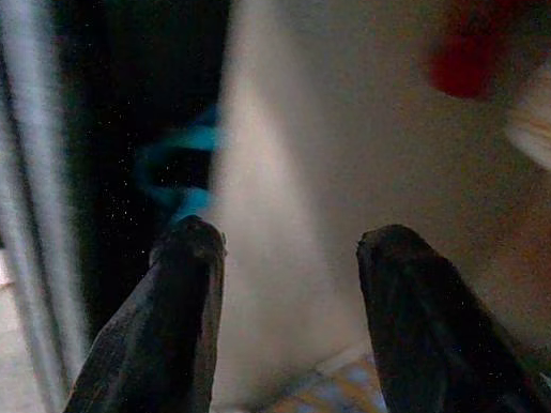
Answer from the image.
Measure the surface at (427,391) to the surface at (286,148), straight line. About 10.4 in.
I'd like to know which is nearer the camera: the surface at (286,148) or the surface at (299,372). The surface at (286,148).
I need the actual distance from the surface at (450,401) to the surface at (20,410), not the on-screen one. About 35.9 in.
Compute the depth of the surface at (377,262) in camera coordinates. About 3.5 in.
